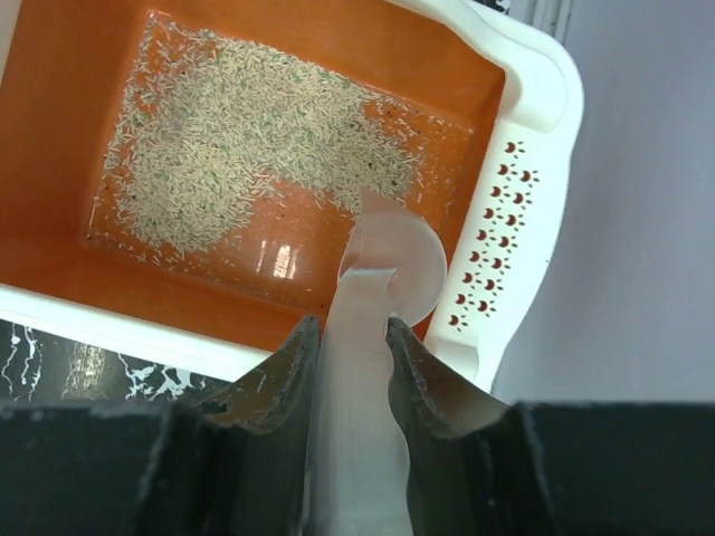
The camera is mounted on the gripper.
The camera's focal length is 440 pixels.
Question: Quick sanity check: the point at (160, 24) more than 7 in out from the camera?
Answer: yes

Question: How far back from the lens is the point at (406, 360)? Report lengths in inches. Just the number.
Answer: 4.1

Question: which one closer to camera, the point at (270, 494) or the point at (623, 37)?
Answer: point at (270, 494)

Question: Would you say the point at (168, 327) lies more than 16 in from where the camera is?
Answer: no

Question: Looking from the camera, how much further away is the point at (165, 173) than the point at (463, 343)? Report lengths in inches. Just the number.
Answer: 2.4

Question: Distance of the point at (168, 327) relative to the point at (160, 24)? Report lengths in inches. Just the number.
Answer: 11.0

